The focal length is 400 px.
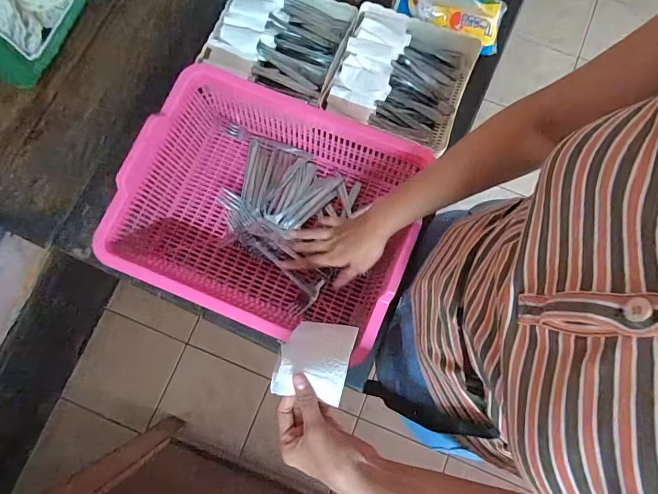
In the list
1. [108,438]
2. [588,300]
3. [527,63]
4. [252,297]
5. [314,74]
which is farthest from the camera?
[527,63]

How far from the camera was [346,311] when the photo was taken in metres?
0.615

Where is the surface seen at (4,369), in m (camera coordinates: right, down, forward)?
(-1.047, 0.393, 1.292)

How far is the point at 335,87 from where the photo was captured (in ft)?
2.076

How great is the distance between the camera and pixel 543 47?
1.435 metres

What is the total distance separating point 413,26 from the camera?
26.07 inches

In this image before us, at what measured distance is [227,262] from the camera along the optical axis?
25.12 inches

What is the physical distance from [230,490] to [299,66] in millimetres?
892

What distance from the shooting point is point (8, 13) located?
23.98 inches

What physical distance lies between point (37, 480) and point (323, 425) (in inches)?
47.24

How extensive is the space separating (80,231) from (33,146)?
168 millimetres

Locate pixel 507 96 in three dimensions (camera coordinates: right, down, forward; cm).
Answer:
(62.3, -52.5, 139.1)

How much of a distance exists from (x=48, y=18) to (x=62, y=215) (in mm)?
344

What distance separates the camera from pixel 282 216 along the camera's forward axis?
625mm

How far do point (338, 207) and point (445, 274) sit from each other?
0.872 ft

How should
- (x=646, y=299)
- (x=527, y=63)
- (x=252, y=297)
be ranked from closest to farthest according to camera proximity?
(x=646, y=299), (x=252, y=297), (x=527, y=63)

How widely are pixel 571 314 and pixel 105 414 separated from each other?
144.0 centimetres

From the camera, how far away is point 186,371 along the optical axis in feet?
4.118

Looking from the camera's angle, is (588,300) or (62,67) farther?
(62,67)

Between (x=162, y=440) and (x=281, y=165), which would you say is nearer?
(x=281, y=165)

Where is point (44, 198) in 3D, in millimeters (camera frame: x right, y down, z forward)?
(-462, -79, 650)

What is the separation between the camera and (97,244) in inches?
20.32

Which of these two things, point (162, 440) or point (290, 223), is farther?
point (162, 440)
